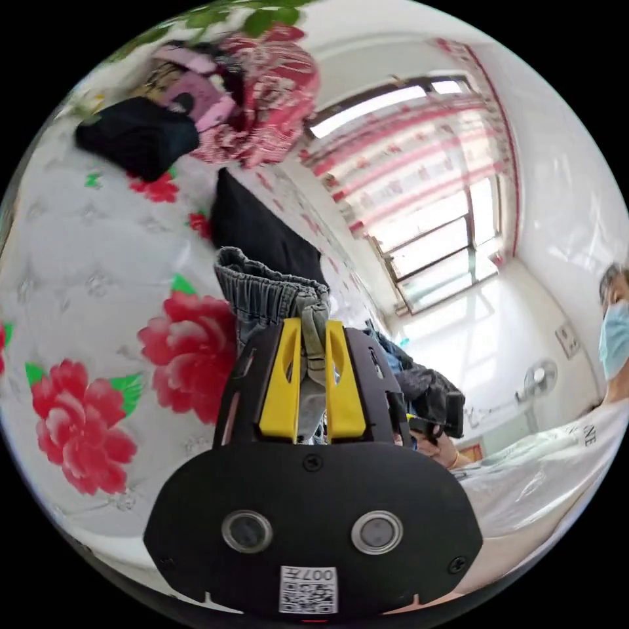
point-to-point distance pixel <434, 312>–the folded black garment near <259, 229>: 9.1ft
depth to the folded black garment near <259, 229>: 1.2ft
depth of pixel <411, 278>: 8.2ft
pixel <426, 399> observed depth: 3.0ft
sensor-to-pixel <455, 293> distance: 7.4ft
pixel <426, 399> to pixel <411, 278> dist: 6.8ft
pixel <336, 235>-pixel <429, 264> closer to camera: pixel <336, 235>
